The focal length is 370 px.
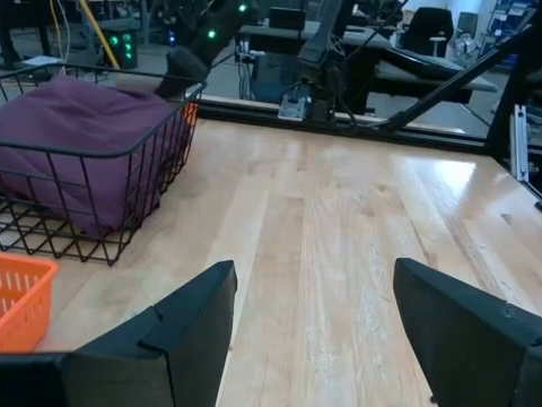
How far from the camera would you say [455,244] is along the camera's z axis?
42.1 cm

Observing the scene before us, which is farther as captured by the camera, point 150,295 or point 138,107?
point 138,107

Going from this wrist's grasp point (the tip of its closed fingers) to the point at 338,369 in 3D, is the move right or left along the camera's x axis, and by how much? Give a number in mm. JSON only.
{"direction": "right", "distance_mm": 37}

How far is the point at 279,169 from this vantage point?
1.869 ft

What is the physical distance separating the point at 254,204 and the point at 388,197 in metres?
0.198

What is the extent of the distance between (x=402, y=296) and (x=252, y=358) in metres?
0.201

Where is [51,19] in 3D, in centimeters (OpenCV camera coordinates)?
(-213.4, -178.5, 360.3)

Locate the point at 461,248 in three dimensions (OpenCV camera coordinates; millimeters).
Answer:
(221, 52, 414)

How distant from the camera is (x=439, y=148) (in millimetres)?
726

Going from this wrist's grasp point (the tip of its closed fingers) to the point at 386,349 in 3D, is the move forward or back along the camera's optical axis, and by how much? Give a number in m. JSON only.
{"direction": "forward", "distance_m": 0.176}

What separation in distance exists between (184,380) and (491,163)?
75.9cm

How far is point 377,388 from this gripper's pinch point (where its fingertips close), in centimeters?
19.6

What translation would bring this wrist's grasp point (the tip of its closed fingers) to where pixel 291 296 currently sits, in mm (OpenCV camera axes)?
(6, 64, 221)

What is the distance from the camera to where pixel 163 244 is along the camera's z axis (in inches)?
14.94

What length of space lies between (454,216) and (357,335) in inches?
10.80

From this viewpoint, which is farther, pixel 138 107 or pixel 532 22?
pixel 532 22

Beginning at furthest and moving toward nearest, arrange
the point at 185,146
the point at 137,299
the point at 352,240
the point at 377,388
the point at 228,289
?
the point at 185,146
the point at 352,240
the point at 137,299
the point at 377,388
the point at 228,289

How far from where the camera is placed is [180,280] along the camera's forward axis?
33.5 centimetres

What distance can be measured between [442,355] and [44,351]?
281mm

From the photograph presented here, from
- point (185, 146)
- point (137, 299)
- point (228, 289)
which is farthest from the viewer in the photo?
point (185, 146)

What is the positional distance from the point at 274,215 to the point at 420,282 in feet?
1.191

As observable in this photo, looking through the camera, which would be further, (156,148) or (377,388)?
(156,148)

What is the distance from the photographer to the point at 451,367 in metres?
0.076

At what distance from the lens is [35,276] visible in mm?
262

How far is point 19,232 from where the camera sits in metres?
0.367

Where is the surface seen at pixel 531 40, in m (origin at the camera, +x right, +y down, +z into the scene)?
(0.464, -0.291, 0.633)

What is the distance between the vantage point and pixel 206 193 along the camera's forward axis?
1.581 ft
